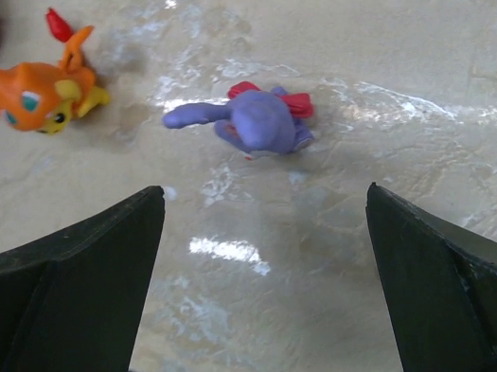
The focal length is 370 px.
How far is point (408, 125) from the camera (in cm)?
18.5
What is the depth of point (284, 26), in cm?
20.7
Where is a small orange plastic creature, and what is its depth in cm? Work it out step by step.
Position in the image: (37, 97)
Edges: (30, 62), (52, 134)
Span in the image = √((52 − 30)² + (134 − 62)²) = 75 px
Physical span ≈ 3.9 cm
Distance from the camera = focal length × physical span / span in the image = 370 × 3.9 / 75 = 19.2 cm
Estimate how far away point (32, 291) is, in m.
0.068
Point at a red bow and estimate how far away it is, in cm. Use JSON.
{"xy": [298, 102], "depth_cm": 17.6}
